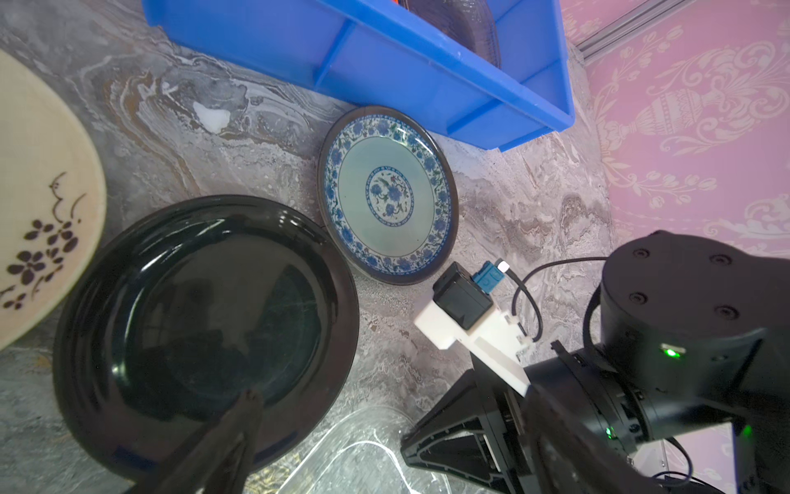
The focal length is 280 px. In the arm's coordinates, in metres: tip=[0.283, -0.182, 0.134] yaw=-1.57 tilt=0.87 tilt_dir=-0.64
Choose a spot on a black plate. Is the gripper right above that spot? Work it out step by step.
Black plate: at (204, 307)
Spot straight below the gripper: (292, 351)
Error right in the image ≈ -0.053 m
Error up in the image ≈ 0.028 m
Image right, in the arm's axes = (cos(yaw), sin(yaw)) = (cos(-1.57), sin(-1.57)) = (0.001, -1.000)
Image up, in the arm's axes = (-sin(yaw), cos(yaw)) = (1.000, 0.001)
Move = error right * image right + error up * image up = -0.053 * (0.001, -1.000) + 0.028 * (1.000, 0.001) = (0.028, 0.053) m
Target = tip + move = (0.283, -0.182) + (0.028, 0.053) = (0.311, -0.129) m
Length of the move = sqrt(0.028^2 + 0.053^2) = 0.060 m
Lined up (within 0.02 m)? 0.060 >= 0.02, so no
